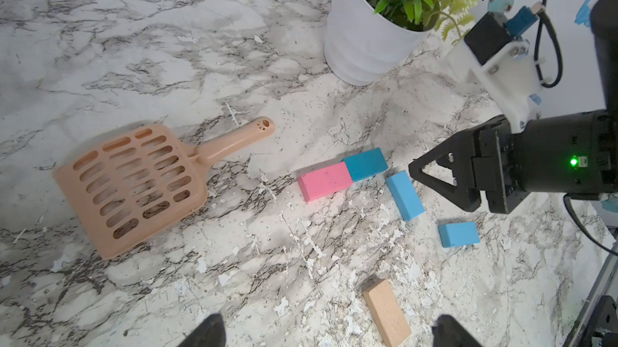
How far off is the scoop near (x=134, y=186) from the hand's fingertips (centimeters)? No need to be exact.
Approx. 21 centimeters.

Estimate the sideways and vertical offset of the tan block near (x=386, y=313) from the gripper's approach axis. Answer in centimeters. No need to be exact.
6 centimeters to the right and 16 centimeters down.

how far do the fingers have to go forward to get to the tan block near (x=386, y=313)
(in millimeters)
Approx. 125 millimeters.

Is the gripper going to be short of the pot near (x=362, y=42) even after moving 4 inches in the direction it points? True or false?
True.

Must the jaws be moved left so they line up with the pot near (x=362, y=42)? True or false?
False.

